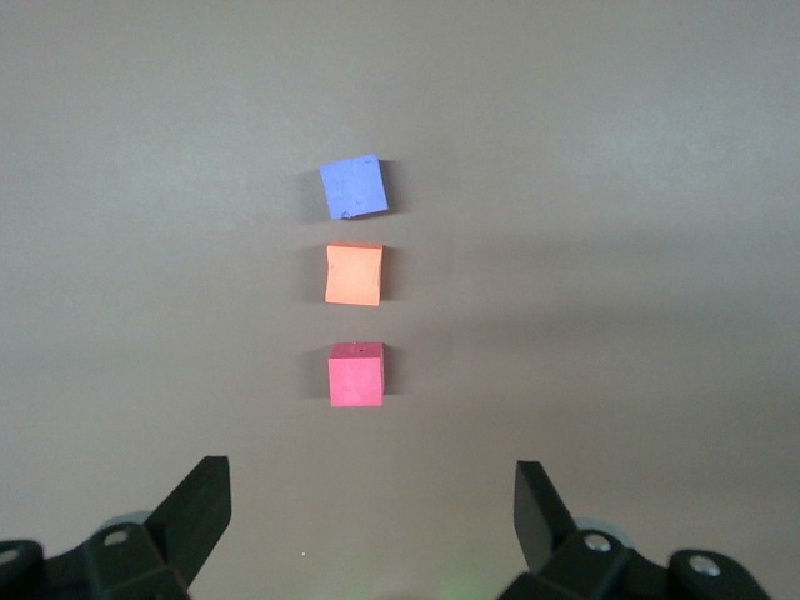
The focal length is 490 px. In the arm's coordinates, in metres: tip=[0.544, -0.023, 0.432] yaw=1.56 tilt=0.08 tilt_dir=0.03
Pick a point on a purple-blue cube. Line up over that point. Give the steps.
Purple-blue cube: pixel (355, 186)
Where the gripper would land: (394, 297)
Gap right in the image ~ -0.037 m
Gap up in the image ~ 0.130 m
Image right, in the arm's axes = (cos(yaw), sin(yaw)) = (cos(1.56), sin(1.56)) = (0.011, 1.000)
Image up, in the arm's axes = (-sin(yaw), cos(yaw)) = (-1.000, 0.011)
Move = gap right * image right + gap up * image up = -0.037 * (0.011, 1.000) + 0.130 * (-1.000, 0.011) = (-0.130, -0.036) m
Goal = tip + move = (0.544, -0.023) + (-0.130, -0.036) = (0.414, -0.059) m
Length of the move = sqrt((-0.130)**2 + (-0.036)**2) = 0.135 m
Lined up before moving (within 0.02 m)? 0.135 >= 0.02, so no
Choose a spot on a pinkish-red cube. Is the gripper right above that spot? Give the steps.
Pinkish-red cube: pixel (356, 375)
Where the gripper would land: (394, 297)
Gap right in the image ~ -0.045 m
Gap up in the image ~ -0.080 m
Image right, in the arm's axes = (cos(yaw), sin(yaw)) = (cos(1.56), sin(1.56)) = (0.011, 1.000)
Image up, in the arm's axes = (-sin(yaw), cos(yaw)) = (-1.000, 0.011)
Move = gap right * image right + gap up * image up = -0.045 * (0.011, 1.000) + (-0.080) * (-1.000, 0.011) = (0.080, -0.046) m
Goal = tip + move = (0.544, -0.023) + (0.080, -0.046) = (0.624, -0.069) m
Length of the move = sqrt(0.080**2 + (-0.046)**2) = 0.092 m
Lined up (within 0.02 m)? 0.092 >= 0.02, so no
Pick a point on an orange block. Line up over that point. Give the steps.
Orange block: pixel (355, 274)
Where the gripper would land: (394, 297)
Gap right in the image ~ -0.042 m
Gap up in the image ~ 0.036 m
Image right, in the arm's axes = (cos(yaw), sin(yaw)) = (cos(1.56), sin(1.56)) = (0.011, 1.000)
Image up, in the arm's axes = (-sin(yaw), cos(yaw)) = (-1.000, 0.011)
Move = gap right * image right + gap up * image up = -0.042 * (0.011, 1.000) + 0.036 * (-1.000, 0.011) = (-0.036, -0.042) m
Goal = tip + move = (0.544, -0.023) + (-0.036, -0.042) = (0.508, -0.065) m
Length of the move = sqrt((-0.036)**2 + (-0.042)**2) = 0.055 m
Lined up before moving (within 0.02 m)? 0.055 >= 0.02, so no
